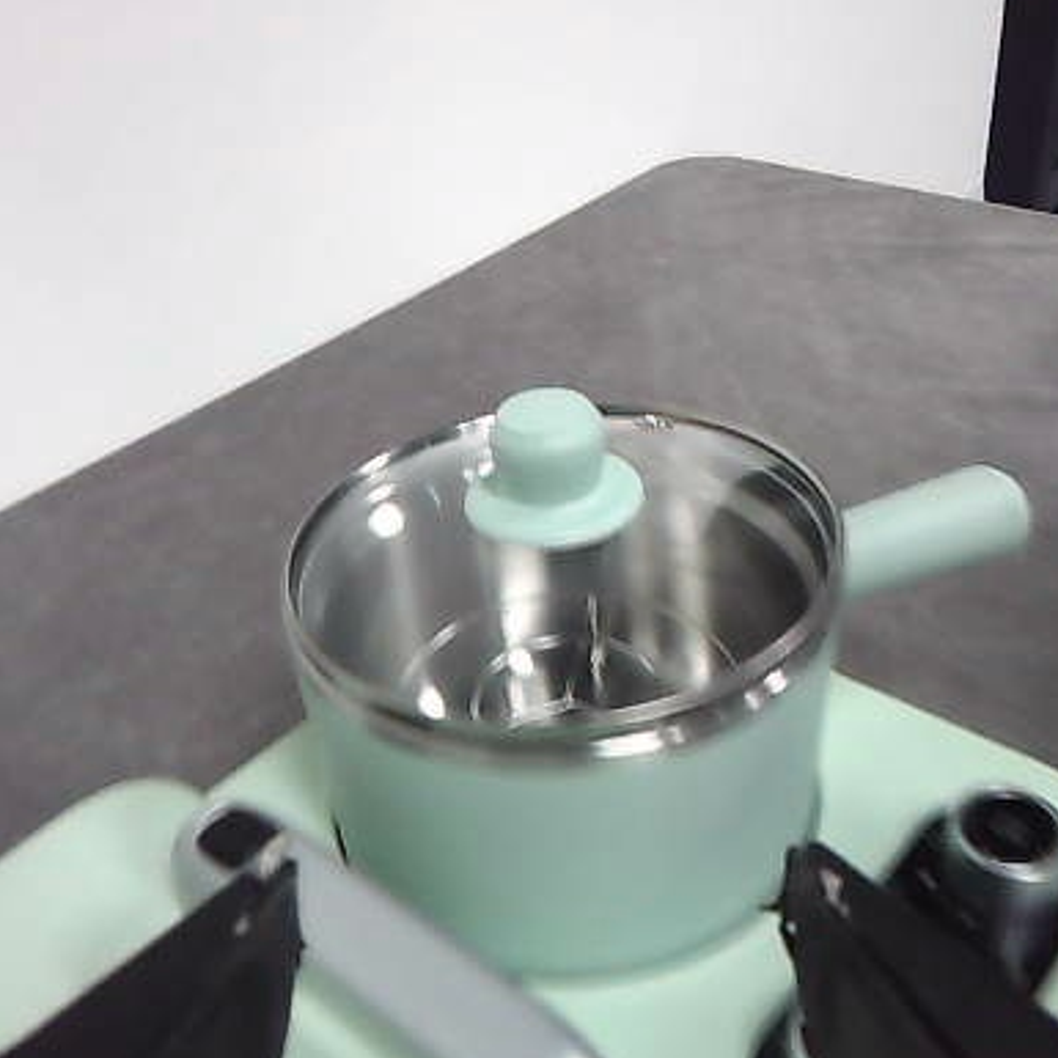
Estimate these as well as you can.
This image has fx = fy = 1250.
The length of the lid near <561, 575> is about 15.4 cm.
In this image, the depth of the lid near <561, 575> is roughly 35.1 cm.
